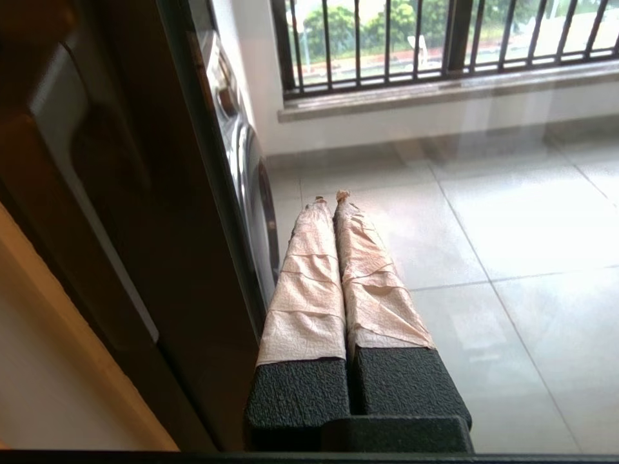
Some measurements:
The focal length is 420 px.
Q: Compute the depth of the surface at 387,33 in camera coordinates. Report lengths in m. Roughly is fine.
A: I'd say 1.74 m.
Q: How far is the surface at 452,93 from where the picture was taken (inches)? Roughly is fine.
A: Close to 71 in.
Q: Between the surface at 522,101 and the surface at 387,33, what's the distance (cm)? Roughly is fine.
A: About 66 cm apart.
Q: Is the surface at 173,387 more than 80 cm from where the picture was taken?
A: No
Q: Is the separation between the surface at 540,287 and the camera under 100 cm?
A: No
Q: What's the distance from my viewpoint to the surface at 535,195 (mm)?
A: 1704 mm from the camera.
